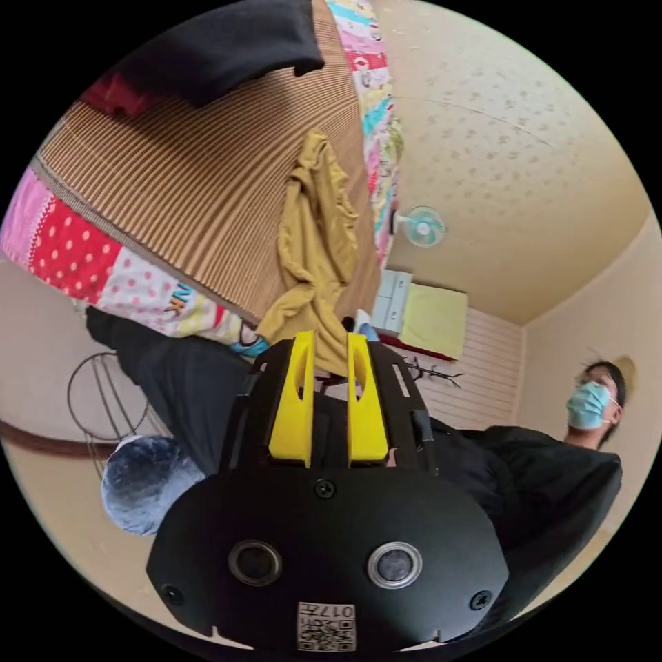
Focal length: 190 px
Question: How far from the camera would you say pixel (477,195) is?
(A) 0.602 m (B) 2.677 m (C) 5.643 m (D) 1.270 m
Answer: D

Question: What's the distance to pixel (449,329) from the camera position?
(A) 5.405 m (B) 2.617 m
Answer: B

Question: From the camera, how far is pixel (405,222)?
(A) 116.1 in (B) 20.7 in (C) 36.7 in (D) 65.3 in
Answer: D

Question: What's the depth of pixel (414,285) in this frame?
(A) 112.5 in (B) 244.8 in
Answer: A

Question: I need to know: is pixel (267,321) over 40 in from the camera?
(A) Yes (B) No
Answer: B

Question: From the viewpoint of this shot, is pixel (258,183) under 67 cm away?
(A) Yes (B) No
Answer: A

